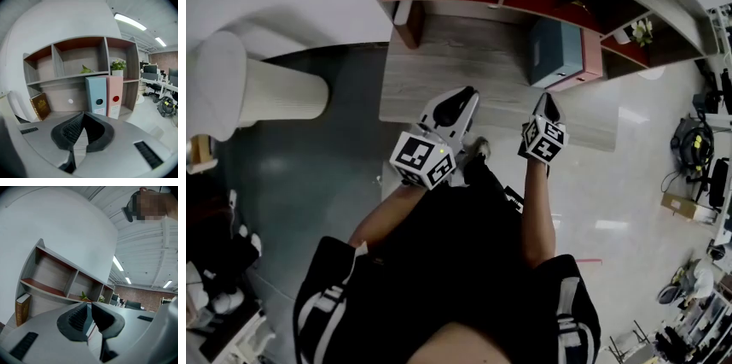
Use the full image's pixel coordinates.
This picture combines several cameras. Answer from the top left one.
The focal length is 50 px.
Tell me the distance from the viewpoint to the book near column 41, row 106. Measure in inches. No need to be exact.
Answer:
The camera is separated from the book near column 41, row 106 by 13 inches.
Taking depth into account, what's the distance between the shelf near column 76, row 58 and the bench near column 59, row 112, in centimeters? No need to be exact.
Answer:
A string stretched from the shelf near column 76, row 58 to the bench near column 59, row 112 would measure 52 centimeters.
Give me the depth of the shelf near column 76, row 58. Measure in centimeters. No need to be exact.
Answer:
Relative to the camera, the shelf near column 76, row 58 sits at a depth of 36 centimeters.
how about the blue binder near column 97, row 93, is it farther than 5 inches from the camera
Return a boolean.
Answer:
True
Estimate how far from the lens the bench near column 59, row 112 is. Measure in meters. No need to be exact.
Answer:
From the viewpoint of this photo, the bench near column 59, row 112 is 0.46 meters away.
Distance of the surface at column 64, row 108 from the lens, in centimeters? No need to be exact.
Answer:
Along the camera's viewing axis, the surface at column 64, row 108 is 47 centimeters out.
